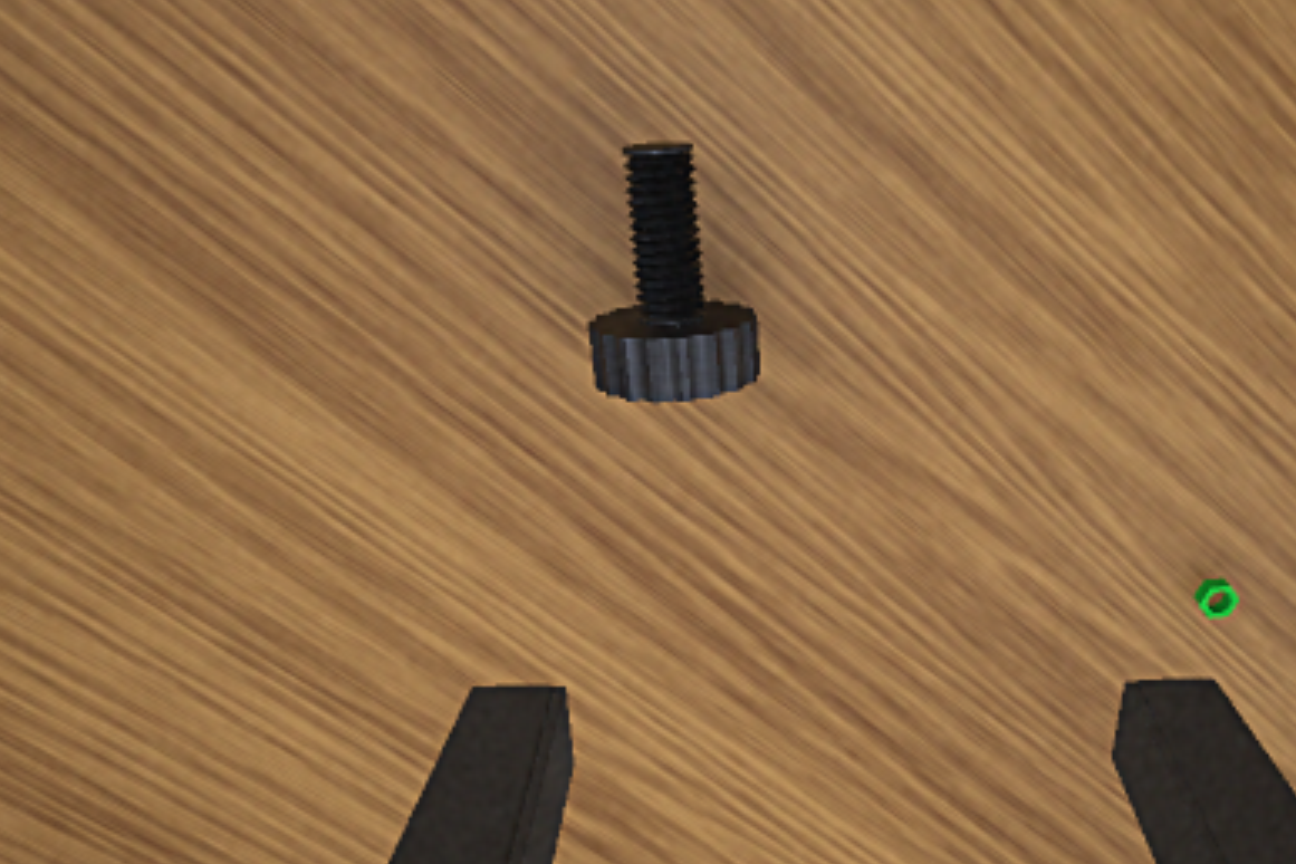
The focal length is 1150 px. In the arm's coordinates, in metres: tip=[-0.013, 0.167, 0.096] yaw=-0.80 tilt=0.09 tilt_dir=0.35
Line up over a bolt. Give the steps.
Bolt: pixel (671, 316)
Spot straight below the gripper: (776, 359)
Error right in the image ≈ -0.025 m
Error up in the image ≈ 0.016 m
Image right, in the arm's axes = (cos(yaw), sin(yaw)) = (cos(-0.80), sin(-0.80)) = (0.697, -0.717)
Image up, in the arm's axes = (-sin(yaw), cos(yaw)) = (0.717, 0.697)
Move = error right * image right + error up * image up = -0.025 * (0.697, -0.717) + 0.016 * (0.717, 0.697) = (-0.006, 0.029) m
New position = tip + move = (-0.013, 0.167) + (-0.006, 0.029) = (-0.019, 0.196) m
Distance to move = sqrt((-0.006)^2 + 0.029^2) = 0.030 m
Lined up before the move (within 0.02 m)? 0.030 >= 0.02, so no
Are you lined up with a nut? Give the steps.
Nut: pixel (1217, 607)
Spot straight below the gripper: (776, 359)
Error right in the image ≈ 0.123 m
Error up in the image ≈ -0.072 m
Image right, in the arm's axes = (cos(yaw), sin(yaw)) = (cos(-0.80), sin(-0.80)) = (0.697, -0.717)
Image up, in the arm's axes = (-sin(yaw), cos(yaw)) = (0.717, 0.697)
Move = error right * image right + error up * image up = 0.123 * (0.697, -0.717) + (-0.072) * (0.717, 0.697) = (0.034, -0.138) m
New position = tip + move = (-0.013, 0.167) + (0.034, -0.138) = (0.021, 0.029) m
Distance to move = sqrt(0.034^2 + (-0.138)^2) = 0.142 m
Lined up (within 0.02 m)? 0.142 >= 0.02, so no
